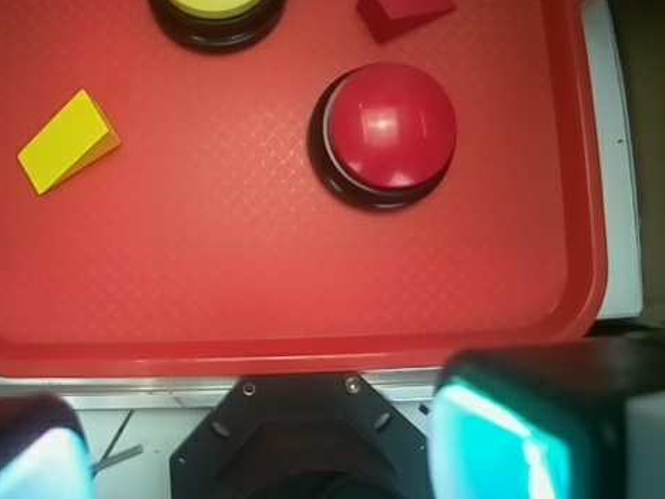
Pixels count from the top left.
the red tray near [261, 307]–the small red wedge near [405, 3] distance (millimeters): 204
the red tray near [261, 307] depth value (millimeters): 281
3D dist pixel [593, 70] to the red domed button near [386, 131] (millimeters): 188
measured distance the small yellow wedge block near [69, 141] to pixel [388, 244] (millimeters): 199
